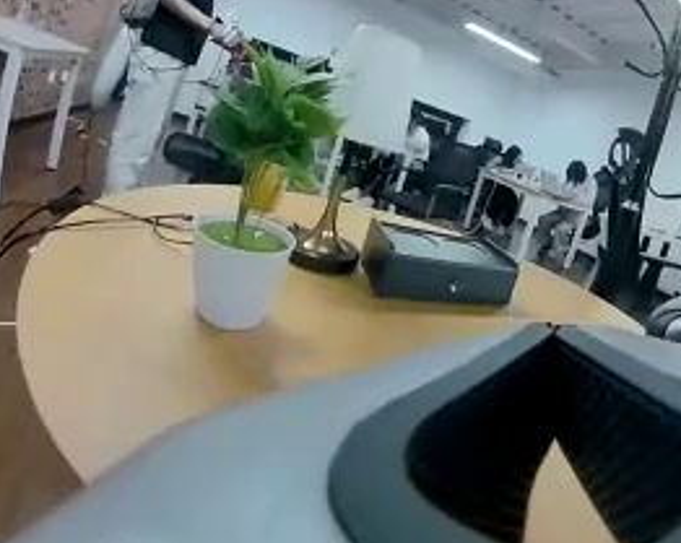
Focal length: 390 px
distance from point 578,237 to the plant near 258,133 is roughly 420.3 cm
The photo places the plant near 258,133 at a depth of 38.7 cm.
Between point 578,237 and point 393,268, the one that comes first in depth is point 393,268.
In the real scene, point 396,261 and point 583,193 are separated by 408.0 cm, point to point.
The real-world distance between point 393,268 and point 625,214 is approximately 71.2 cm.
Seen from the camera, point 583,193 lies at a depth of 374.9 cm.
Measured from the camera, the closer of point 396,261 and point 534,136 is point 396,261.
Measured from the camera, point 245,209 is 46.6 cm away.
